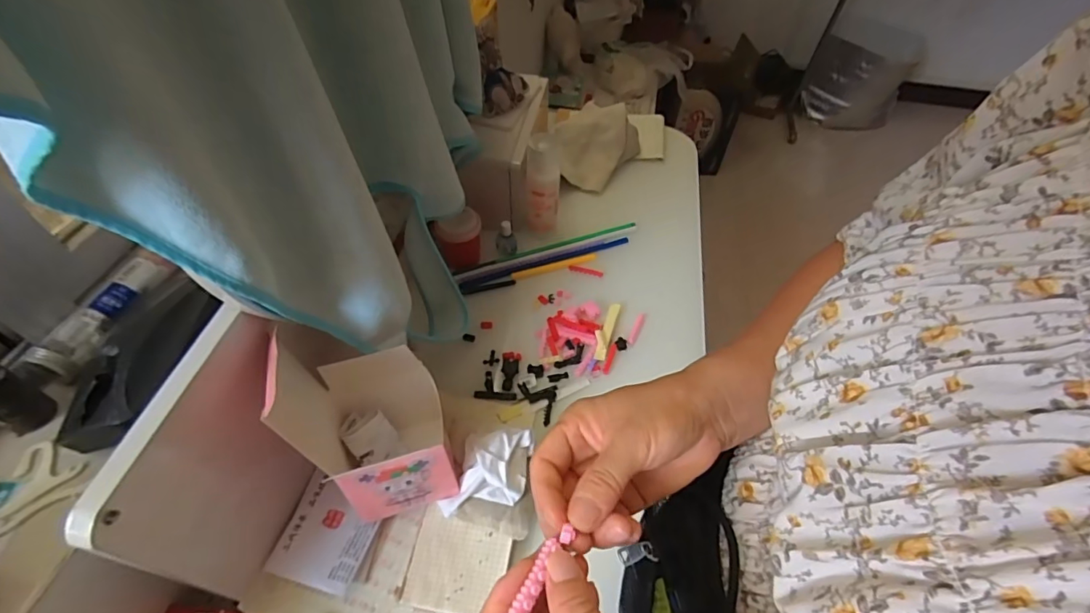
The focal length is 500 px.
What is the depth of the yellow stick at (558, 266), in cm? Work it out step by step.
Edge pixels: (511, 277), (596, 256)
Physical span ≈ 12.4 cm
Apparent span = sqrt((596 - 511)^2 + (277 - 256)^2) = 88 px
Distance = focal length * physical span / apparent span = 500 * 12.4 / 88 = 70.5 cm
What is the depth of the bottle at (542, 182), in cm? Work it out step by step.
Edge pixels: (544, 132), (541, 232)
Physical span ≈ 13.9 cm
Apparent span = sqrt((544 - 541)^2 + (232 - 132)^2) = 100 px
Distance = focal length * physical span / apparent span = 500 * 13.9 / 100 = 69.5 cm
